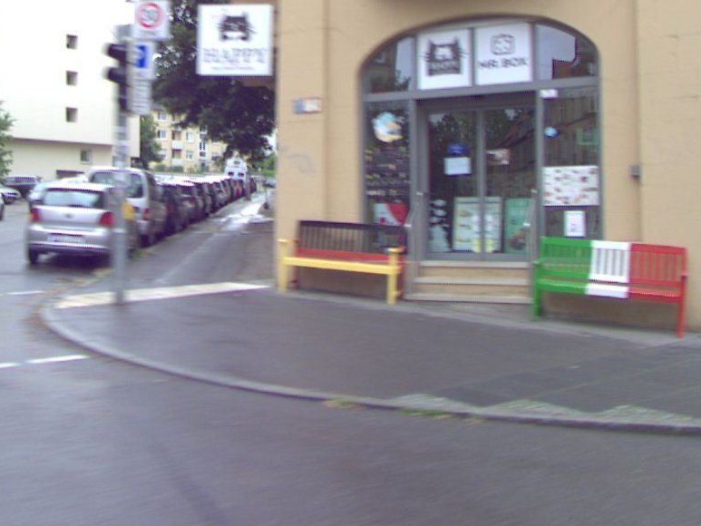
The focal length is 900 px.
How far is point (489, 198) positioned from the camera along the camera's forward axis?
13.2m

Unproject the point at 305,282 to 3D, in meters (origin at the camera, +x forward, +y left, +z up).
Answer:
(12.51, 0.64, -0.26)

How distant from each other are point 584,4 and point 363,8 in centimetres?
272

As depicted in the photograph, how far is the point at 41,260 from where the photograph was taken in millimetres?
15066

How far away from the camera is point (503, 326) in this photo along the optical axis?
10.1 metres

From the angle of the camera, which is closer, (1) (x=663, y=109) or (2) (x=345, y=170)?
(1) (x=663, y=109)

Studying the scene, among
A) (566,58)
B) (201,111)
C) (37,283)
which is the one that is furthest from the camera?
(201,111)

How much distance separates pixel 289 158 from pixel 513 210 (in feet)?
10.2

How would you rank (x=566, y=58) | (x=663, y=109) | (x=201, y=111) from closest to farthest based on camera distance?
(x=663, y=109) → (x=566, y=58) → (x=201, y=111)

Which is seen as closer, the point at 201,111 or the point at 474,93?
the point at 474,93

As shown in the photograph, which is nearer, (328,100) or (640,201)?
(640,201)

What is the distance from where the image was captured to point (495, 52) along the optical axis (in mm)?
12136

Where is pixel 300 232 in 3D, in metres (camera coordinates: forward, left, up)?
(12.48, 0.70, 0.39)

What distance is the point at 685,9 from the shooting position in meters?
11.2

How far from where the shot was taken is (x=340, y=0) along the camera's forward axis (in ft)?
40.8

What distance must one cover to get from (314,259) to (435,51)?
3123 mm

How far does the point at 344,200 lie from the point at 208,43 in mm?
2973

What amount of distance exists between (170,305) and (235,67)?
165 inches

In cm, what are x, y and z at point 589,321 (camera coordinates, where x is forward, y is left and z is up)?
(1106, -258, -60)

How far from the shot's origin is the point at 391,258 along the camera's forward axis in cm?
1194

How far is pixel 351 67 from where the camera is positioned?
12.4 meters

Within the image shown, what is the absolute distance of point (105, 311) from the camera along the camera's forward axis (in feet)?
30.9

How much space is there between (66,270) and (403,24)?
653 cm
